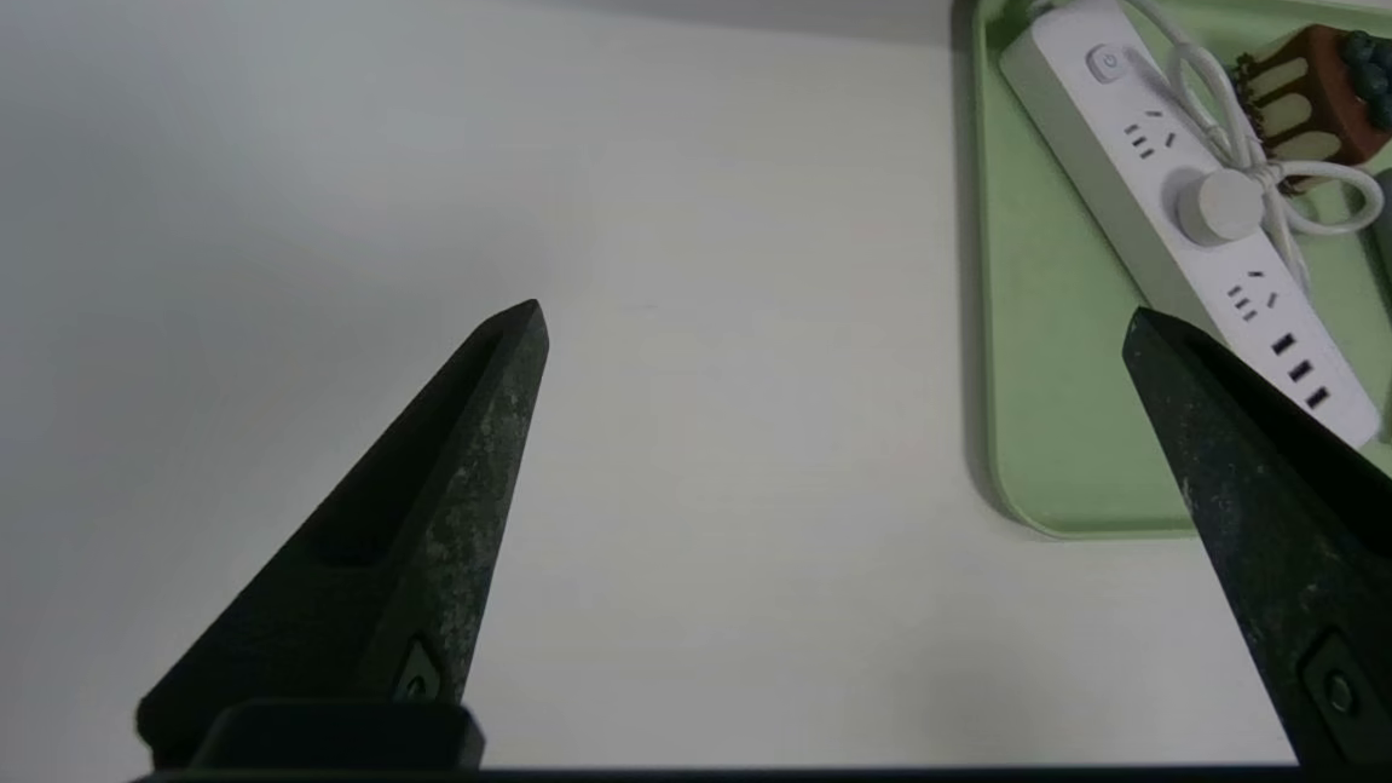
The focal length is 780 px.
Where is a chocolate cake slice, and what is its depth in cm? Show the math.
Pixel: (1335, 85)
Endpoints: (1331, 161), (1352, 32)
Size in pixels = √((1352 - 1331)² + (161 - 32)²) = 131 px
True size ≈ 5.6 cm
Distance = focal length × true size / size in pixels = 780 × 5.6 / 131 = 33.3 cm
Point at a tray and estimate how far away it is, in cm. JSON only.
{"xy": [1078, 466], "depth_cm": 34.4}
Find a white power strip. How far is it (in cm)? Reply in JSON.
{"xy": [1089, 82], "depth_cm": 33.7}
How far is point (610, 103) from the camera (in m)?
0.33
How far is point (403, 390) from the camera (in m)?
0.29
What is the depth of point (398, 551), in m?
0.07
